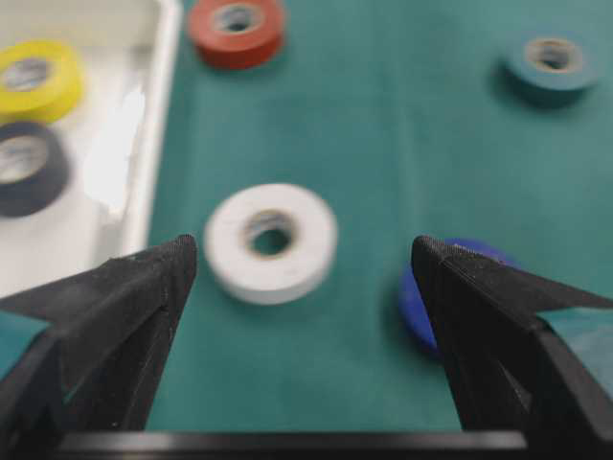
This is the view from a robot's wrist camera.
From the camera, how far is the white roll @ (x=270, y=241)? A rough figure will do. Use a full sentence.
The estimated depth of the white roll @ (x=270, y=241) from the camera is 15 inches.
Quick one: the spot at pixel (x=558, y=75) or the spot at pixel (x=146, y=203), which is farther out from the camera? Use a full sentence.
Seen from the camera, of the spot at pixel (x=146, y=203) and the spot at pixel (x=558, y=75) the further one is the spot at pixel (x=558, y=75).
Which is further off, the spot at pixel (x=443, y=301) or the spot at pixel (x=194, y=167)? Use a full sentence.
Measured from the camera, the farther of the spot at pixel (x=443, y=301) and the spot at pixel (x=194, y=167) is the spot at pixel (x=194, y=167).
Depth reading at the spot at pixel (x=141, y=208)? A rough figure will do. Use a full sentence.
From the lens, the spot at pixel (x=141, y=208) is about 14 inches away.
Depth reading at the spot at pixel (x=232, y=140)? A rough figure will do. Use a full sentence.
From the lens, the spot at pixel (x=232, y=140) is about 17 inches away.
